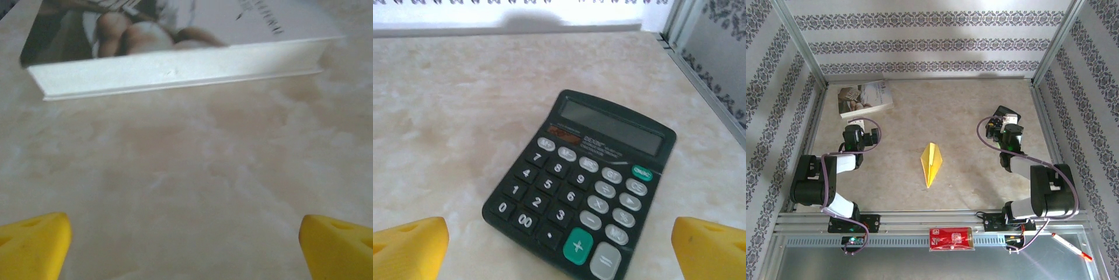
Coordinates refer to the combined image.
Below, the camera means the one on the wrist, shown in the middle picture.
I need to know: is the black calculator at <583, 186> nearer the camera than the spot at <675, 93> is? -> yes
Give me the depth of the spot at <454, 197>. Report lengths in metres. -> Estimated at 0.203 metres.
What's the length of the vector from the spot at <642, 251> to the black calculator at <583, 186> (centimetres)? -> It comes to 6.9 centimetres.
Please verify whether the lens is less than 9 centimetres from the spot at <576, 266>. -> no
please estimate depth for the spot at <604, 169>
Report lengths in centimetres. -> 19.8 centimetres.
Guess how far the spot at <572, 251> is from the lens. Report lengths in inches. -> It's 6.5 inches away.
